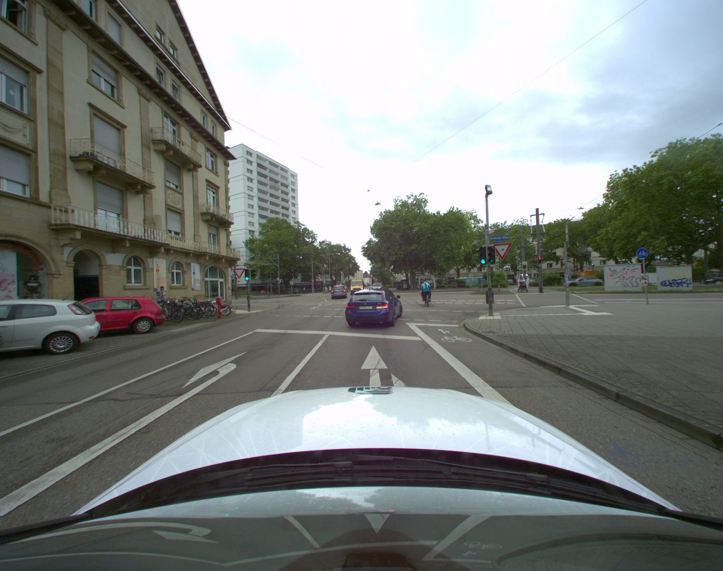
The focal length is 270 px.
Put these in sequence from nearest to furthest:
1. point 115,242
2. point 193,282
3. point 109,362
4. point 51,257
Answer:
point 109,362
point 51,257
point 115,242
point 193,282

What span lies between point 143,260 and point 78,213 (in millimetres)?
4901

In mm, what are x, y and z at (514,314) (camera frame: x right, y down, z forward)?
(6807, 1380, 12418)

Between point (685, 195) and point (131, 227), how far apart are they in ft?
201

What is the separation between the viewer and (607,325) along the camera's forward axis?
7589mm

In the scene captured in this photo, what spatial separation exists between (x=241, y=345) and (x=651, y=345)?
949 cm

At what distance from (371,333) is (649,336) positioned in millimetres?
6847

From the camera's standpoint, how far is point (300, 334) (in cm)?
897

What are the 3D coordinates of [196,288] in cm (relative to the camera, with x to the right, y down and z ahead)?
(-1416, 42, 2250)

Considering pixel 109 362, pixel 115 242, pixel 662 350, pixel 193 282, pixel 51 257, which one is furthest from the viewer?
pixel 193 282

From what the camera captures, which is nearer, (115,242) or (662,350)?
(662,350)

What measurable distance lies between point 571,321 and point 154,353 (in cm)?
1252

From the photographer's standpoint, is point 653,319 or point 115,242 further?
point 115,242

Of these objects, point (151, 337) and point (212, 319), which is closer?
point (151, 337)

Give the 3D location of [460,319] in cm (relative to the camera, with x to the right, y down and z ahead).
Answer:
(405, 153, 1170)

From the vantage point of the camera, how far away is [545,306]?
15.3 meters

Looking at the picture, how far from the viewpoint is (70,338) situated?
7.59m

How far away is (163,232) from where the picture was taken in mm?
18332

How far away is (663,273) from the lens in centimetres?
1957

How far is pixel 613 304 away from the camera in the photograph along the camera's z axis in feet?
46.7

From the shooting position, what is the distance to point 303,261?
7301 centimetres

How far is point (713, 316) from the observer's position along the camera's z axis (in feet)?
27.0

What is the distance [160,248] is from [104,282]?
390 cm
